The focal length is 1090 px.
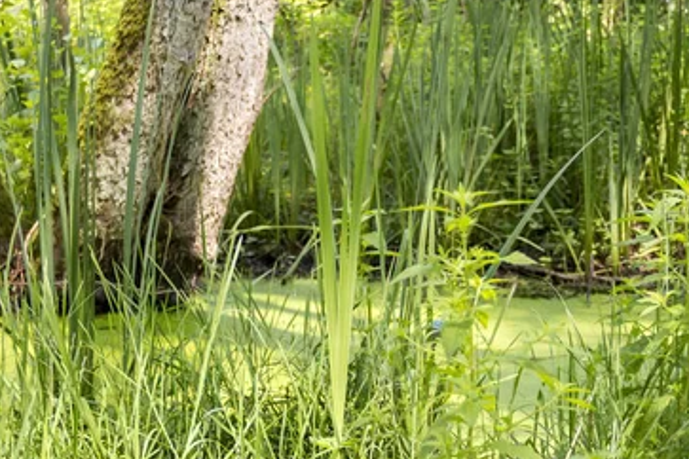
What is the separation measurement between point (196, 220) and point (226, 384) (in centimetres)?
134

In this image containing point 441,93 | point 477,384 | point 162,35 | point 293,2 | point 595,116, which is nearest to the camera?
point 477,384

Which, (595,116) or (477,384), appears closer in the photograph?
(477,384)

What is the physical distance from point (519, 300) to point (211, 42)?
1.14m

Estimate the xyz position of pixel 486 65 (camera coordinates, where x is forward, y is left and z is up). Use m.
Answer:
(3.48, -0.45, 0.52)

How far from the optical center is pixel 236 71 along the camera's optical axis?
2989mm

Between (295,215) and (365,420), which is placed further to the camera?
(295,215)

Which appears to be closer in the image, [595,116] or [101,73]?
[101,73]

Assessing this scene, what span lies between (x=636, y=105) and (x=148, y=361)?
2068mm

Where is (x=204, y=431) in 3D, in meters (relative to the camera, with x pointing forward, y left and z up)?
(1.63, 0.21, -0.30)

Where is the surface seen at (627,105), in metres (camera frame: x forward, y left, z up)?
(3.36, -0.86, 0.38)

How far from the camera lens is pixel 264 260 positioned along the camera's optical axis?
3723 millimetres

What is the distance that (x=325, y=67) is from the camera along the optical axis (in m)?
5.76

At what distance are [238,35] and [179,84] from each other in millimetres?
242

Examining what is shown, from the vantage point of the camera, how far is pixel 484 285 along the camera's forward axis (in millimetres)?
1470

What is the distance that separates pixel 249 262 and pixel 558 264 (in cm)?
102

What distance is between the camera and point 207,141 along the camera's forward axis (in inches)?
117

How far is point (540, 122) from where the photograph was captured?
11.6 ft

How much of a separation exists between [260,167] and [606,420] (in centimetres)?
253

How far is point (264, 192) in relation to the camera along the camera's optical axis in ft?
12.9

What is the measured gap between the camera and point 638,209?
3560 mm

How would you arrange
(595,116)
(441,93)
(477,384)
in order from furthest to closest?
(595,116) → (441,93) → (477,384)

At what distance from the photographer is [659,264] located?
5.58ft
